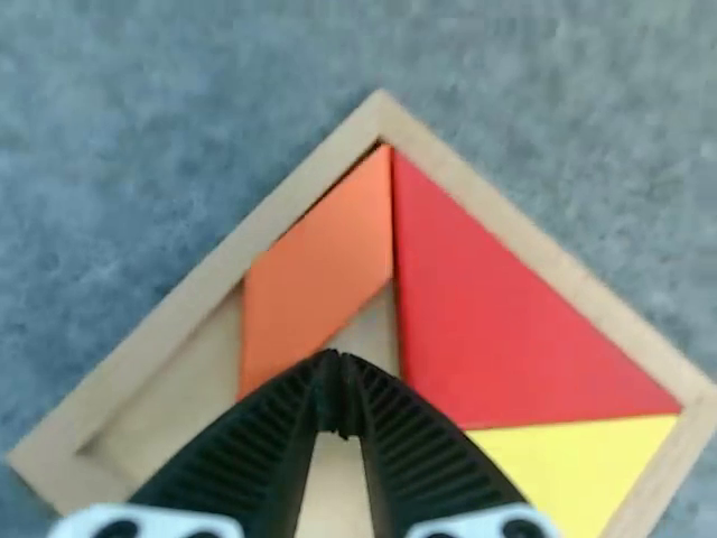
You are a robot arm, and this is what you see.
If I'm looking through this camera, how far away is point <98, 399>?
~112 mm.
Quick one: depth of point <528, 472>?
~118 mm.
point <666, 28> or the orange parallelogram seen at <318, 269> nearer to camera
The orange parallelogram seen at <318, 269>.
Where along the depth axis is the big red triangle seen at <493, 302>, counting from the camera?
~124 mm.
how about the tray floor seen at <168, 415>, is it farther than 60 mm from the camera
Yes.
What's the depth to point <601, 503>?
~119 mm.
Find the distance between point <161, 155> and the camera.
~130 mm.
